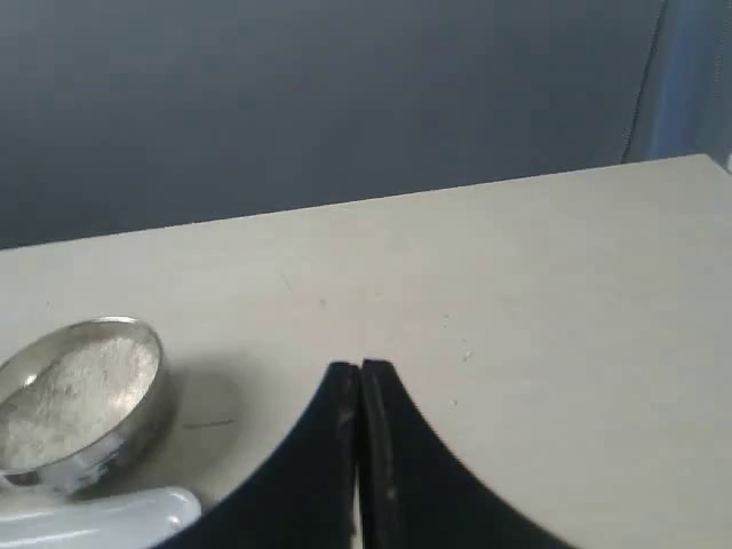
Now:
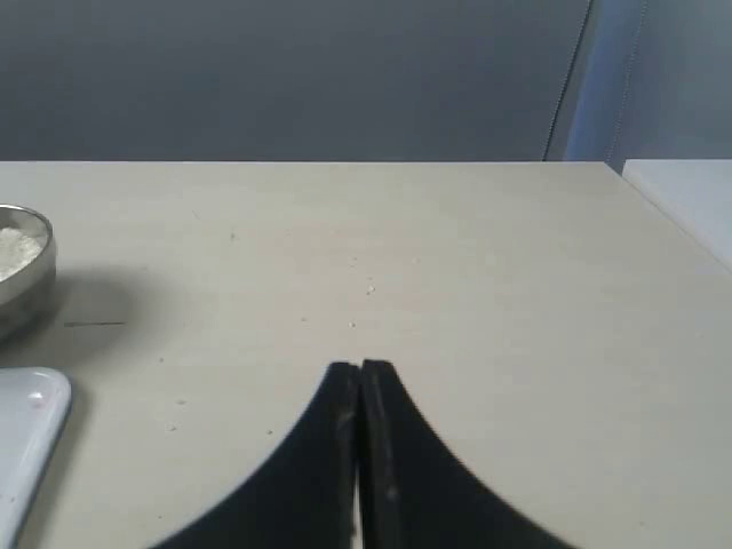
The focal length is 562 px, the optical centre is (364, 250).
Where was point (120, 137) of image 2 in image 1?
[201, 188]
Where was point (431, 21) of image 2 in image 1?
[494, 30]
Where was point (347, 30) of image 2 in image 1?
[407, 54]
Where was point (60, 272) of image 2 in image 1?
[172, 370]
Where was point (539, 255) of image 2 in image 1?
[641, 303]
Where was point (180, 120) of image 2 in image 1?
[253, 165]
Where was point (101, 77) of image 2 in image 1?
[177, 136]
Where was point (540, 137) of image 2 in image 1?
[621, 135]
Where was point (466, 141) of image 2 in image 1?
[541, 144]
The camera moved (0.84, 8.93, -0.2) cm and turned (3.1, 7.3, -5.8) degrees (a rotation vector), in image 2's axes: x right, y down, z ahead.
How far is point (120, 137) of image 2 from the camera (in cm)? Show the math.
Match in image 1: (201, 188)
Lens distortion: small
Corrected for the turn = (201, 188) rotated by (-3.1, -7.3, 5.8) degrees = (127, 196)
Shift in y = 196 - 137 = 59 px
Pixels from centre = 196 - 250 = -54 px
Depth = (focal length * move down - pixels from centre * move ahead) / shift = (562 * 8.93 - (-54) * (-0.2)) / 59 = (5018.66 - 10.8) / 59 = 5007.86 / 59 = 84.9 cm
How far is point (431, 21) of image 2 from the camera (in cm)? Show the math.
Match in image 1: (494, 30)
Lens distortion: small
Corrected for the turn = (494, 30) rotated by (-3.1, -7.3, 5.8) degrees = (438, 79)
Shift in y = 79 - 21 = 58 px
Pixels from centre = 79 - 250 = -171 px
Depth = (focal length * move down - pixels from centre * move ahead) / shift = (562 * 8.93 - (-171) * (-0.2)) / 58 = (5018.66 - 34.2) / 58 = 4984.46 / 58 = 85.9 cm
